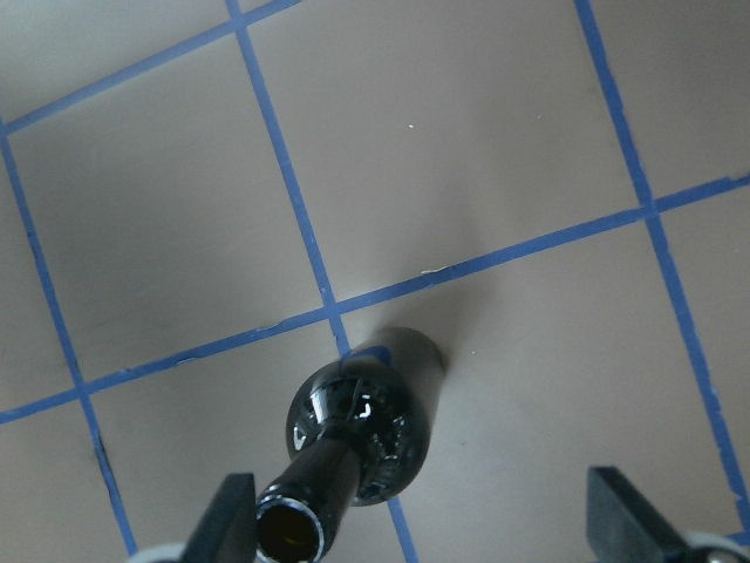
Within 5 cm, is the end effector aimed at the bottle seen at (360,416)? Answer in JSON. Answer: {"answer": true}
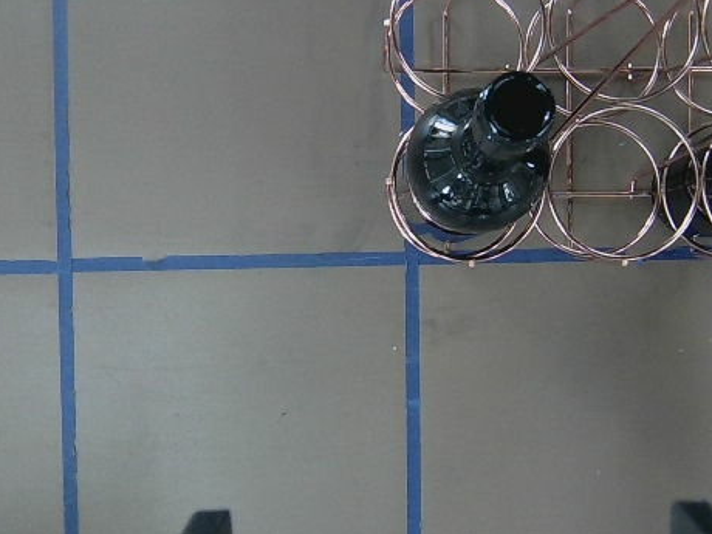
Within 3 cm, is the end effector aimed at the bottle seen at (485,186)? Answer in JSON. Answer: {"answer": false}
